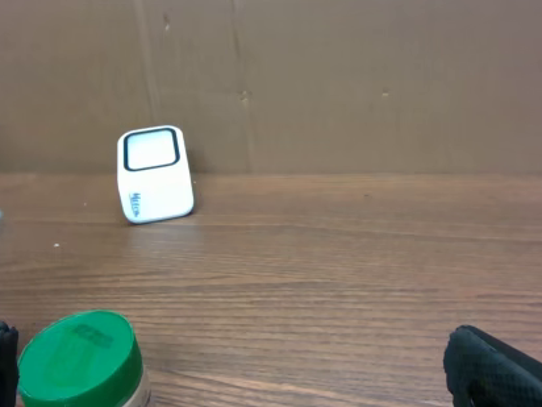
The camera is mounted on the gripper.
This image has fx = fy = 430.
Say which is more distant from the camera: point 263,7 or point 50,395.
point 263,7

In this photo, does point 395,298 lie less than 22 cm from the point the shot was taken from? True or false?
false

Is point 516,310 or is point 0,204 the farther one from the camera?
point 0,204

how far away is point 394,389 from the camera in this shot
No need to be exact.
30 cm

